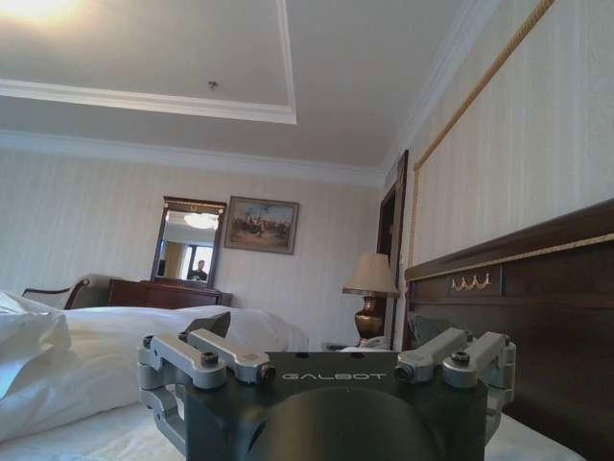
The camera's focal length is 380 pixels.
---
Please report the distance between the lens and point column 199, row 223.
It's 429 cm away.

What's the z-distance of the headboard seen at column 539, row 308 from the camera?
99 cm or so.

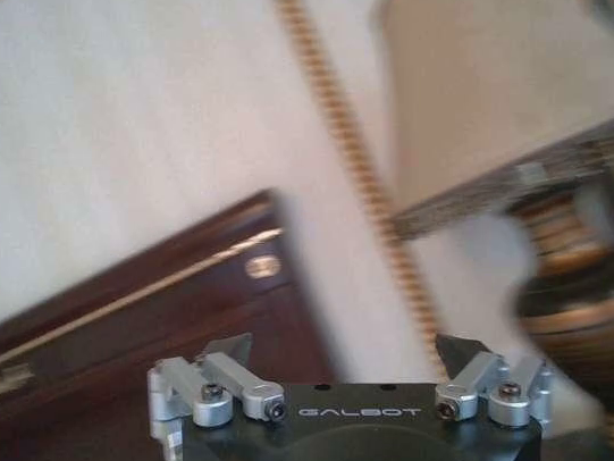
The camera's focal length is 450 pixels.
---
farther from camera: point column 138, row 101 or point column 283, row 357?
Point column 138, row 101 is the farther one.

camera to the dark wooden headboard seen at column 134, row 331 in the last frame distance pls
Its depth is about 101 cm.

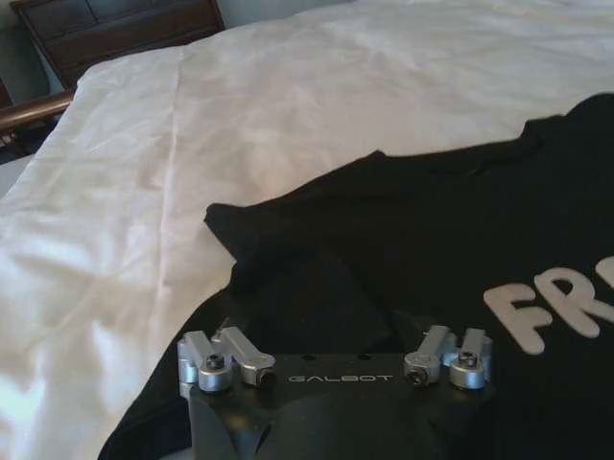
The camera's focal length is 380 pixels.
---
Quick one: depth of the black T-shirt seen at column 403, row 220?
Roughly 31 cm from the viewpoint.

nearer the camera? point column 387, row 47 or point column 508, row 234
The closer one is point column 508, row 234.

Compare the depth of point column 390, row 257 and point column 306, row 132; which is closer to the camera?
Point column 390, row 257 is in front.

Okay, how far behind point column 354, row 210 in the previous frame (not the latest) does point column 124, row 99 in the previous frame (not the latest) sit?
16 cm farther.

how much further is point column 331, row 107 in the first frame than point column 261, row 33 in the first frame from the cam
My estimate is 64 cm.

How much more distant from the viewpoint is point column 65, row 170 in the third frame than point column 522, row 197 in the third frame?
My estimate is 27 cm.

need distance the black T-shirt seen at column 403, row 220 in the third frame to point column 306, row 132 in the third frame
About 23 cm, straight-line.

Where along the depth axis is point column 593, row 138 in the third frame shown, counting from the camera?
35 cm, roughly.

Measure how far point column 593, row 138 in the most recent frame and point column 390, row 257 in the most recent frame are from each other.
It's about 24 cm.

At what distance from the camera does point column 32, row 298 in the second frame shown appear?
Close to 114 cm.

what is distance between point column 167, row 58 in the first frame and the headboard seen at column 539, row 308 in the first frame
It comes to 298 cm.

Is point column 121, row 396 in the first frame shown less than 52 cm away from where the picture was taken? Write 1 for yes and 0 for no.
0

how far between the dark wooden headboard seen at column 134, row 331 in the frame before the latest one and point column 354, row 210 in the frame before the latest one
Roughly 57 cm in a straight line.

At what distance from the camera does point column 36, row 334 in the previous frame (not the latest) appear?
It's 107 cm away.

